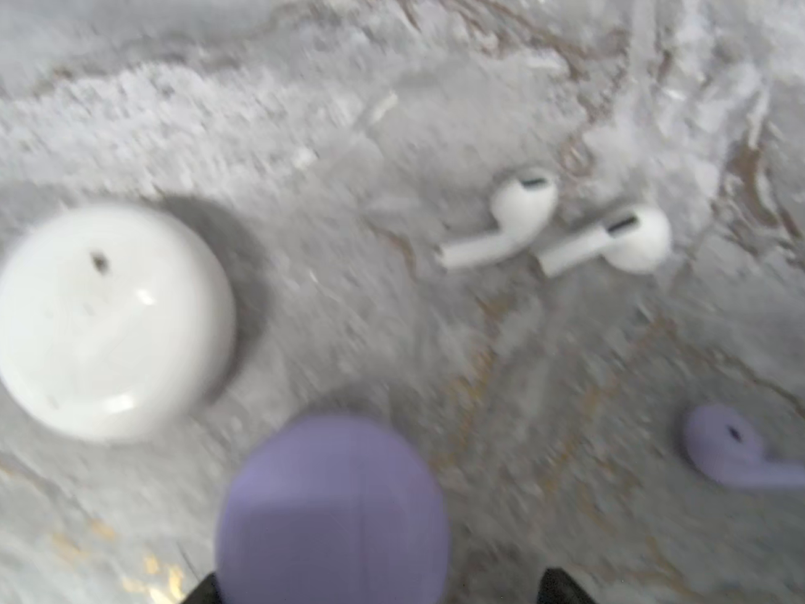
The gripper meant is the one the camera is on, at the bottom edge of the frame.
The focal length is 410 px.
> For the next grasp on the white earbud @ (525, 196), shift left or shift right?
right
> Give the vertical distance between the gripper's pointing direction and the white earbud @ (525, 196) in the hand-mounted camera view. (Unit: inches) No need to be exact.
up: 3
> Let me know the depth of the white earbud @ (525, 196). (Unit: inches) No need to be exact. Number only.
4
